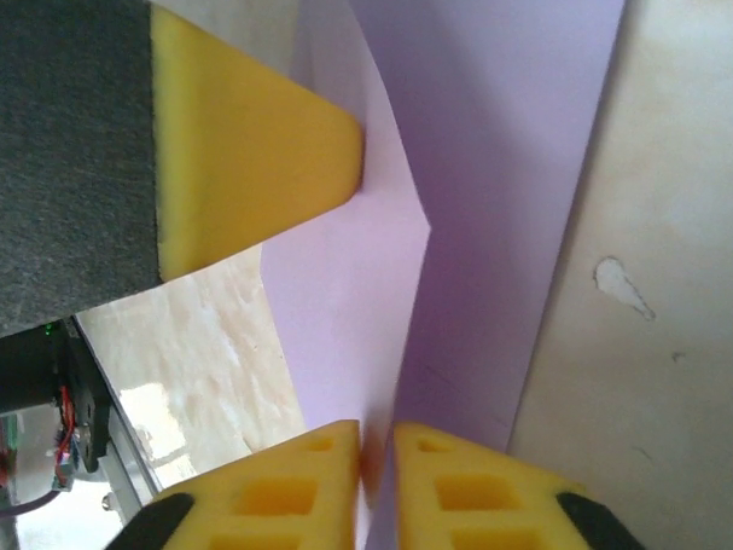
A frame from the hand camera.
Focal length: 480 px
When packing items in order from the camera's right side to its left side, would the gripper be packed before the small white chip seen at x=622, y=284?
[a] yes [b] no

[b]

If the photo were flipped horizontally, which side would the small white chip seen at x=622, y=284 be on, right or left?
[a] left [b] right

[a]

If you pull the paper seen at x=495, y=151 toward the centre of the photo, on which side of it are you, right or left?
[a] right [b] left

[b]

